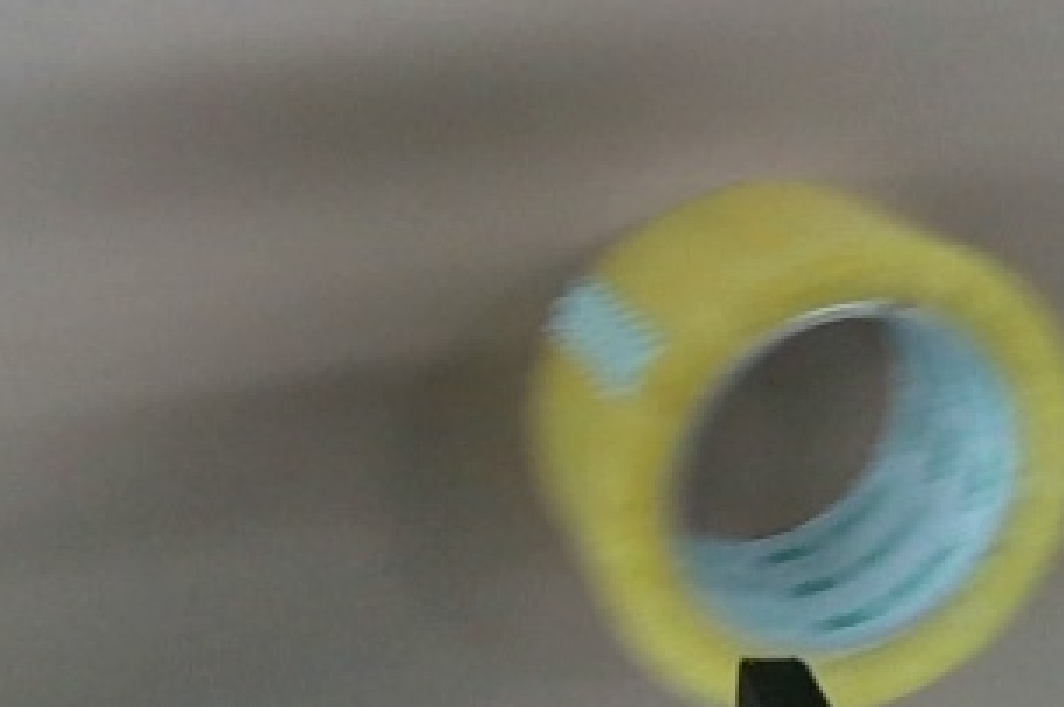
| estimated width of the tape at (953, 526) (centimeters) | 11 |
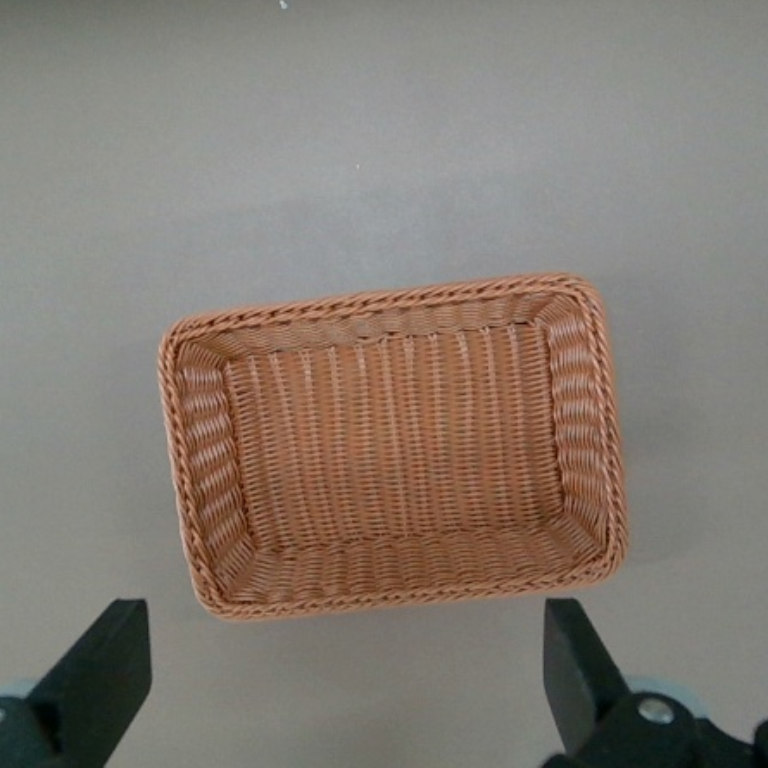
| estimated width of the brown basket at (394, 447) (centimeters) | 24 |
